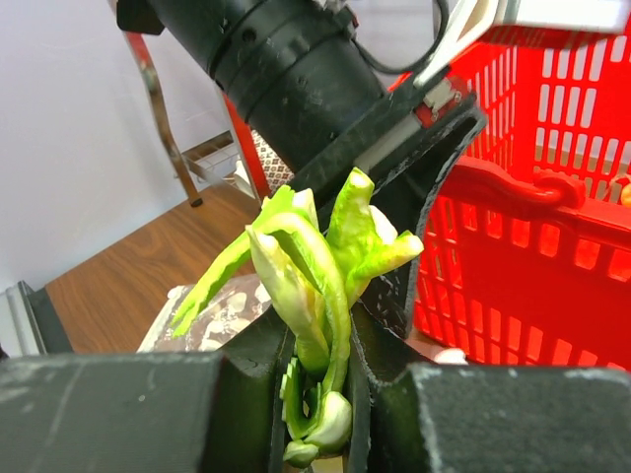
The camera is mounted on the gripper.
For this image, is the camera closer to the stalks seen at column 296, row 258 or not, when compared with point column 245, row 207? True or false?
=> true
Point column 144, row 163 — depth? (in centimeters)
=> ~67.8 cm
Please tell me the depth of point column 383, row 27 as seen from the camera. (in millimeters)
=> ~705 mm
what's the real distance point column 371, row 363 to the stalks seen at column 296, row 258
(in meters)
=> ~0.030 m
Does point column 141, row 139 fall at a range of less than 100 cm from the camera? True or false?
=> true
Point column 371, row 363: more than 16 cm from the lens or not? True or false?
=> false
